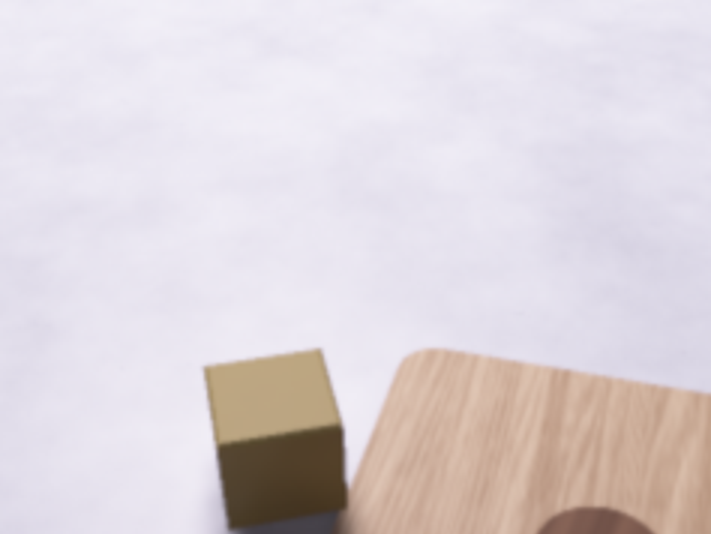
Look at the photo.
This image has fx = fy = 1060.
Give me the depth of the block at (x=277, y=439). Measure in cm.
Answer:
32cm.
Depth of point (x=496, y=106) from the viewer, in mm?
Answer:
567mm.
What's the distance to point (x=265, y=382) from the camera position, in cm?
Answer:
33cm.
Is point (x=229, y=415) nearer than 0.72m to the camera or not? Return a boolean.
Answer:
True
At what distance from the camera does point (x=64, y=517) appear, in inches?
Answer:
14in.
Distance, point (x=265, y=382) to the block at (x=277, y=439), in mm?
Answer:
25mm.
